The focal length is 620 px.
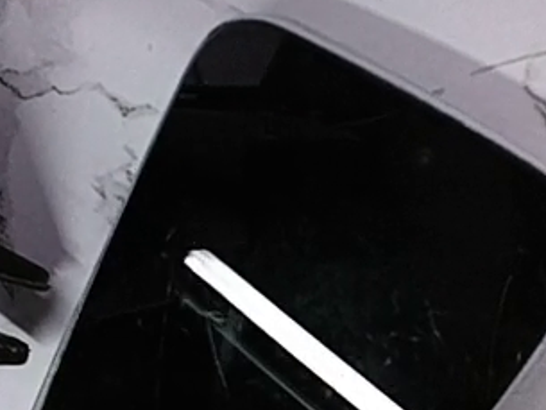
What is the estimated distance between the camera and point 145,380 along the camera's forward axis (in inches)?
4.09

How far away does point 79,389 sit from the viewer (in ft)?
0.37

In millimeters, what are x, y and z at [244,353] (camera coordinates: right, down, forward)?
(-4, 23, 95)

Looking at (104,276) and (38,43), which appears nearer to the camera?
(104,276)

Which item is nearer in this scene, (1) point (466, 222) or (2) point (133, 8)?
(1) point (466, 222)

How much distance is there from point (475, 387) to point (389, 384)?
1.2cm

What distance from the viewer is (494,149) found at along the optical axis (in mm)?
79

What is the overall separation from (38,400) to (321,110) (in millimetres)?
100

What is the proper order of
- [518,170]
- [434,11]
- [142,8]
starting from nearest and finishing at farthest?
[518,170] → [434,11] → [142,8]

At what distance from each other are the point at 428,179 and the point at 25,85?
10.0 cm

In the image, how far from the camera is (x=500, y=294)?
3.08 inches

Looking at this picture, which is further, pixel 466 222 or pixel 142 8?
pixel 142 8

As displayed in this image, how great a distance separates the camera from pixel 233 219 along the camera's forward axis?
0.10 m

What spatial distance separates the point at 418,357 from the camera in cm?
8.3

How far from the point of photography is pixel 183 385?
100 millimetres

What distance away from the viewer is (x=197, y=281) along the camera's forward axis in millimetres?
99

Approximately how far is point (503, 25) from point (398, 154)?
3.6cm

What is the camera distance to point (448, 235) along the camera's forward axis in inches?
3.20

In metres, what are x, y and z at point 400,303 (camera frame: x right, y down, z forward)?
(0.018, 0.014, 0.084)

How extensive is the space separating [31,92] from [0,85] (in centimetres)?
1.1

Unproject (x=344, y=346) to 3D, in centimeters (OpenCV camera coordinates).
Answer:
(1.0, 2.0, 8.8)

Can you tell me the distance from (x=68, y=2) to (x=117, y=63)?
2.2cm

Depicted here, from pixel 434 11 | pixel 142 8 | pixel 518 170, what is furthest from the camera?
pixel 142 8
